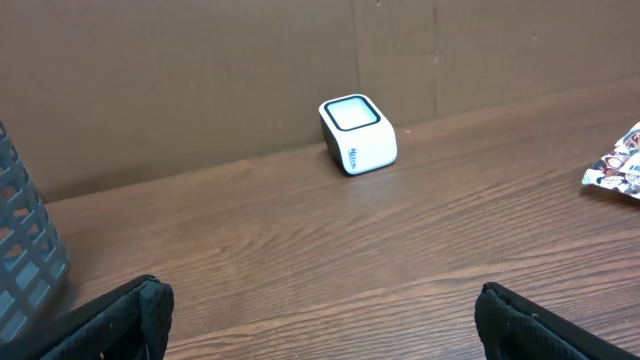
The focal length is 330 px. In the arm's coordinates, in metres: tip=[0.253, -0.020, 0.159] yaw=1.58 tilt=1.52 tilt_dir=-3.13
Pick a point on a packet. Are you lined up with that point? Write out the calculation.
Packet: pixel (612, 174)
Going straight down, the gripper lands: below the picture
Gap right in the picture ≈ 0.299 m
Gap up in the picture ≈ 0.242 m
Picture right, in the arm's axes = (cos(yaw), sin(yaw)) = (cos(1.58), sin(1.58)) = (-0.009, 1.000)
Picture up, in the arm's axes = (-sin(yaw), cos(yaw)) = (-1.000, -0.009)
Move = gap right × picture right + gap up × picture up = 0.299 × (-0.009, 1.000) + 0.242 × (-1.000, -0.009) = (-0.245, 0.297) m
New position = tip + move = (0.253, -0.020) + (-0.245, 0.297) = (0.008, 0.277) m
Length of the move = √((-0.245)² + 0.297²) = 0.385 m
Lined up (within 0.02 m)? 0.385 ≥ 0.02, so no
